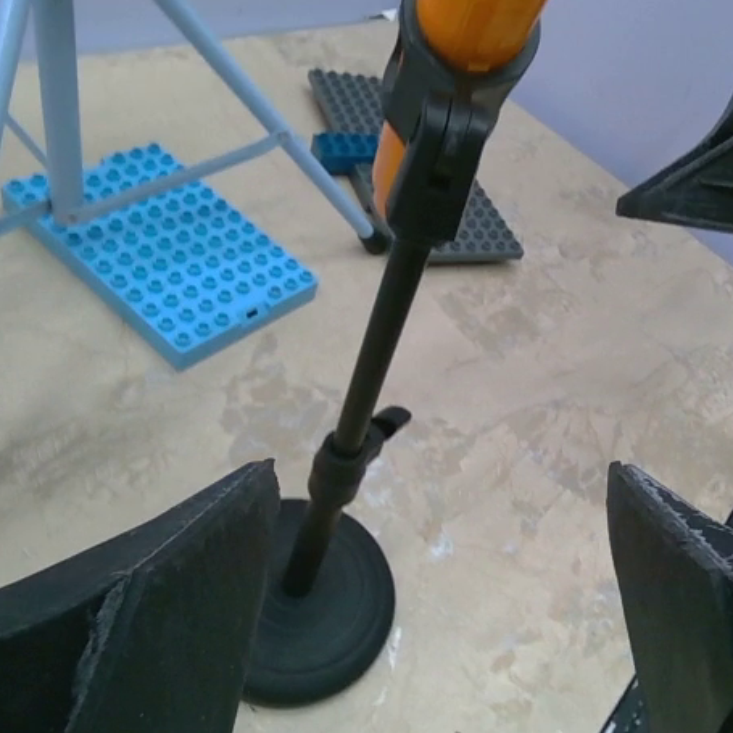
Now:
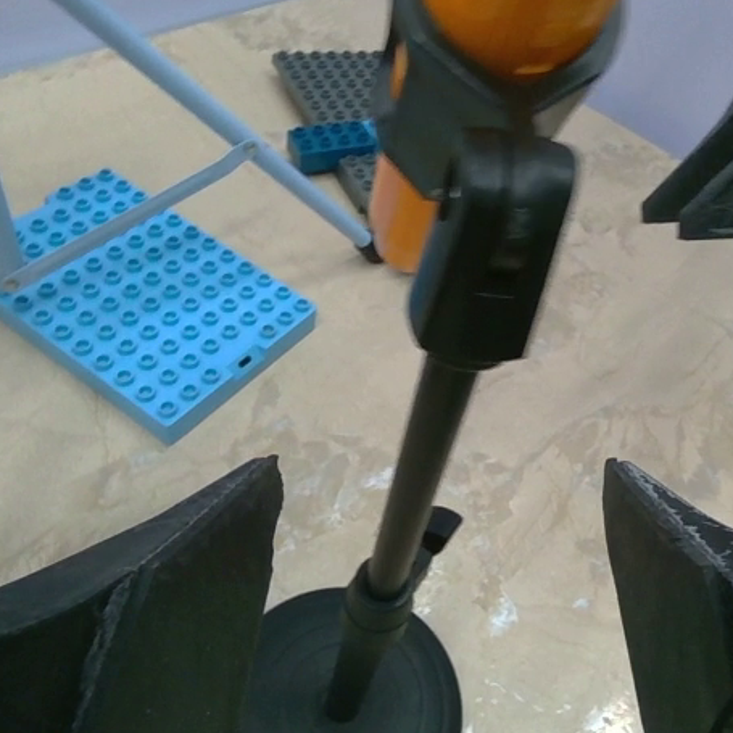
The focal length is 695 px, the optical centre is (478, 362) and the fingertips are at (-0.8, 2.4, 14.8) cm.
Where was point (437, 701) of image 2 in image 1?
[374, 600]
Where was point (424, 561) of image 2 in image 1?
[375, 439]
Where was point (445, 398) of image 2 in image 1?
[402, 275]
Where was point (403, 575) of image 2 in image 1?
[359, 441]
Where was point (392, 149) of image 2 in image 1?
[390, 114]
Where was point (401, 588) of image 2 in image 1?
[358, 451]
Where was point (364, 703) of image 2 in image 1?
[315, 584]
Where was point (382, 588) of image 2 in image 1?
[343, 448]
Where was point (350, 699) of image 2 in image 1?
[304, 571]
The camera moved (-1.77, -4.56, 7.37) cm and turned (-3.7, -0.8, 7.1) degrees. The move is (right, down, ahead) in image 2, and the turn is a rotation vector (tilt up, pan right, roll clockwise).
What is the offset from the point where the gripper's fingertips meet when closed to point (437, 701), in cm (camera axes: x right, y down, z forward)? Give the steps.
Match in image 1: (374, 600)
Lens distortion: small
Corrected for the turn = (374, 600) rotated by (3.7, 0.8, -7.1) degrees = (413, 561)
Shift in y = 561 − 701 = -140 px
Pixels from centre = 561 − 362 = 199 px
Depth = (focal length × move down − pixels from centre × move ahead) / shift = (695 × (-4.56) − 199 × 7.37) / (-140) = (-3169.2 − 1466.63) / (-140) = -4635.83 / (-140) = 33.1 cm
Right of the camera ≈ -2.0 cm
Down from the camera ≈ 16.3 cm
From the fingertips = (right, down, depth) − fingertips = (-2.0, 16.3, 33.1) − (-0.8, 2.4, 14.8) = (-1.2, 13.9, 18.3) cm
Between the fingers? no
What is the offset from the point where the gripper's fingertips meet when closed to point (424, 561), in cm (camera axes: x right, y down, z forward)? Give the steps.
Match in image 1: (375, 439)
Lens distortion: small
Corrected for the turn = (375, 439) rotated by (3.7, 0.8, -7.1) degrees = (393, 405)
Shift in y = 405 − 561 = -156 px
Pixels from centre = 405 − 362 = 43 px
Depth = (focal length × move down − pixels from centre × move ahead) / shift = (695 × (-4.56) − 43 × 7.37) / (-156) = (-3169.2 − 316.91) / (-156) = -3486.11 / (-156) = 22.3 cm
Right of the camera = (x − centre x) × depth / focal length = (424 − 478) × 22.3 / 695 = -1.7 cm
Down from the camera = (y − centre y) × depth / focal length = (561 − 362) × 22.3 / 695 = 6.4 cm
From the fingertips = (right, down, depth) − fingertips = (-1.7, 6.4, 22.3) − (-0.8, 2.4, 14.8) = (-0.9, 4.0, 7.5) cm
Between the fingers? no
